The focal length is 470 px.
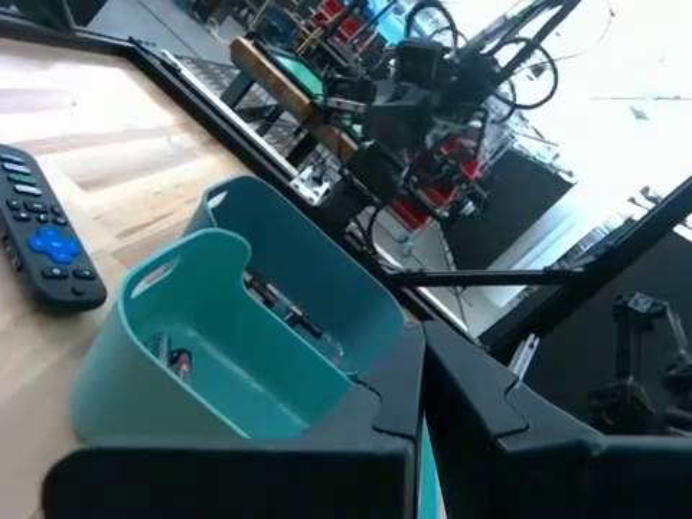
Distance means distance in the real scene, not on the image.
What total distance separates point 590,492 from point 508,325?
0.786 metres

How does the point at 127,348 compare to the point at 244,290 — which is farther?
the point at 244,290

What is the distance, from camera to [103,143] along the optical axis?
468mm

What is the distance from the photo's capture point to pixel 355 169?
68.8 centimetres

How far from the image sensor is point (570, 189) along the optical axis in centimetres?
421.8

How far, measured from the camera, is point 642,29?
12.143ft

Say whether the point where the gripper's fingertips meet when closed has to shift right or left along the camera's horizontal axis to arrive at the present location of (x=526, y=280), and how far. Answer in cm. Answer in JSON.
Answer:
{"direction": "right", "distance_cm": 27.4}

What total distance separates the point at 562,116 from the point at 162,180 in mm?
4734

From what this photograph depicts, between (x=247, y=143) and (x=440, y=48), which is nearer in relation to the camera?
(x=440, y=48)

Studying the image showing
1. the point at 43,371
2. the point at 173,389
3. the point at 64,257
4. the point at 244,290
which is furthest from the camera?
the point at 244,290

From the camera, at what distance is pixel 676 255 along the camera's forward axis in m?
2.599

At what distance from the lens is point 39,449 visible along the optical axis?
8.99 inches

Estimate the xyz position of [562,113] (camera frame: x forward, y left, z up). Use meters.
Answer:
(4.412, -2.127, 1.436)

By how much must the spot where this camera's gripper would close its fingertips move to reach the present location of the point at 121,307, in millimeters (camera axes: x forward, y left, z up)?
(105, 117, -1)

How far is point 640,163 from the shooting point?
385.8cm

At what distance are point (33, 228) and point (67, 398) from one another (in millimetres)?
111

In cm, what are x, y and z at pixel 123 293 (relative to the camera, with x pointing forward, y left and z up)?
(21.9, 10.0, -1.5)

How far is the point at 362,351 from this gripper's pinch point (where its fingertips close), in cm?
36.6

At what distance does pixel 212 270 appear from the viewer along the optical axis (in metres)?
0.331

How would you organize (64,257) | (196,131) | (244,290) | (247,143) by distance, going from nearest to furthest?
(64,257)
(244,290)
(196,131)
(247,143)

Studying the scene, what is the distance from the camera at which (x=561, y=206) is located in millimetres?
4224

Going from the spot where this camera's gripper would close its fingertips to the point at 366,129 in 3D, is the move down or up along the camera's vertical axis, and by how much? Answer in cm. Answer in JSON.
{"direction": "up", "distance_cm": 15.0}

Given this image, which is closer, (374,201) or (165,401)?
(165,401)

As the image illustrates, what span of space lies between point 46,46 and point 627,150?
14.821ft

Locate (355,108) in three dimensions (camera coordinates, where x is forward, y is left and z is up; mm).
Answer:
(523, -11, 168)

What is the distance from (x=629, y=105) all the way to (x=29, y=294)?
15.910 ft

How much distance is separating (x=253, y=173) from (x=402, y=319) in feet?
1.224
